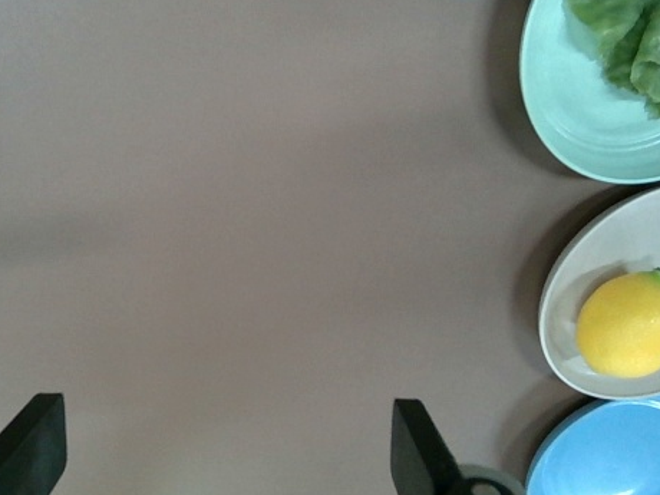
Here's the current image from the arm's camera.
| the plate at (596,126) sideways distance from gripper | Right 0.245 meters. |
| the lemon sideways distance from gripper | Right 0.279 meters. |
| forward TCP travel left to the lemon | 0.239 meters. |
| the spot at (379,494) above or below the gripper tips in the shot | Below. |
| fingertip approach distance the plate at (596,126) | 0.237 meters. |
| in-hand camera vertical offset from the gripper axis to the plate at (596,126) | Up 0.105 meters. |
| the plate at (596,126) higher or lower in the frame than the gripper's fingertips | Higher. |
